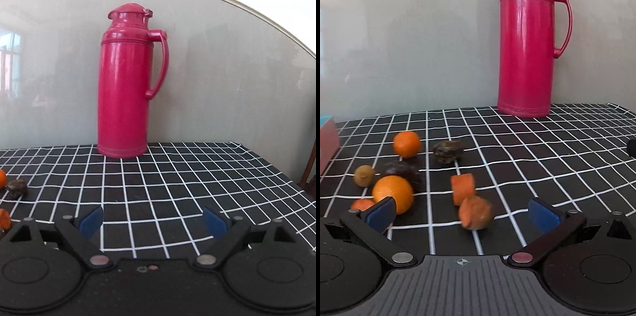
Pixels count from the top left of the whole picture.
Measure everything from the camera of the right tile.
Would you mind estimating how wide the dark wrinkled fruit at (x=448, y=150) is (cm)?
4.1 centimetres.
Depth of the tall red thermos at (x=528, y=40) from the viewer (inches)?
14.7 inches.
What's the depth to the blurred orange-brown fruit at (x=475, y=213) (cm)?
16.5 centimetres.
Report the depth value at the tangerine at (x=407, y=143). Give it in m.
0.273 metres.
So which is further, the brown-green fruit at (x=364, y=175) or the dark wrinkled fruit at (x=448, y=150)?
The dark wrinkled fruit.
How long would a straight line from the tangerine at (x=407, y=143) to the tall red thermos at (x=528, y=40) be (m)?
0.327 metres.
